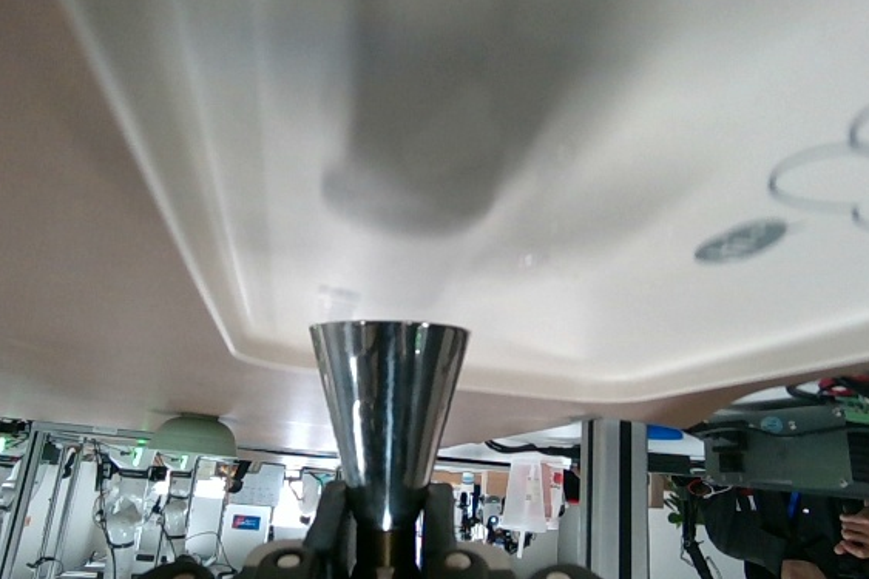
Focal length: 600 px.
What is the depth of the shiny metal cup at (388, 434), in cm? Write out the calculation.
Physical size ≈ 4.7 cm
Endpoints: (388, 323), (388, 530)
Apparent size = 530 - 323 = 207 px
Distance = focal length × physical size / apparent size = 600 × 4.7 / 207 = 13.6 cm
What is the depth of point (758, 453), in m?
0.444
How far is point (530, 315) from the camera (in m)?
0.238
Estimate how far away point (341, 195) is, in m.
0.149
